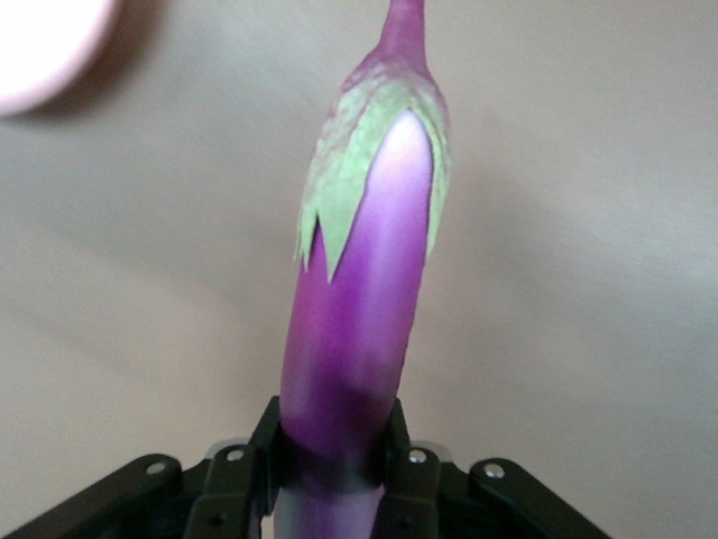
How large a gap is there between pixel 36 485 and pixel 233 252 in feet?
0.868

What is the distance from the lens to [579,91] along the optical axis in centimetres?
20.8

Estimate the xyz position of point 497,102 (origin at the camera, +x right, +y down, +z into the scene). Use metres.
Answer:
(0.067, -0.086, 0.216)

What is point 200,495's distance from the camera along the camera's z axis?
0.094 metres

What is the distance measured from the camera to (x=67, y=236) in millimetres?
277

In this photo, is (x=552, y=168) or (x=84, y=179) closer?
(x=552, y=168)

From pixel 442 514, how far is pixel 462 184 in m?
0.166

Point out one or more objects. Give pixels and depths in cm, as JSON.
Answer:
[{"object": "pink plate", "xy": [46, 39], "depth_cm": 23.4}, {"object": "eggplant", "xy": [359, 303], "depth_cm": 10.2}]

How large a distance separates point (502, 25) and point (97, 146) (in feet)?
0.773

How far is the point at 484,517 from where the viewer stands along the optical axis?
0.104 metres

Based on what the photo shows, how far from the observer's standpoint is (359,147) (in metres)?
0.092

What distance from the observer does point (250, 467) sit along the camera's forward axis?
0.364ft

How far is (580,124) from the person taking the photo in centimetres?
21.2

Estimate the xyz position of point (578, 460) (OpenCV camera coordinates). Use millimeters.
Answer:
(128, 111, 257)

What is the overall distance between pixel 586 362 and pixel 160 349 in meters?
0.262

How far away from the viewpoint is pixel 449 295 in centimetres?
24.5

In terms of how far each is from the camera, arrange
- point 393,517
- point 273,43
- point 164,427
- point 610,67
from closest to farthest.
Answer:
point 393,517, point 610,67, point 273,43, point 164,427

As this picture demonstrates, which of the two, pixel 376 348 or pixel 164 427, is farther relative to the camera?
pixel 164 427
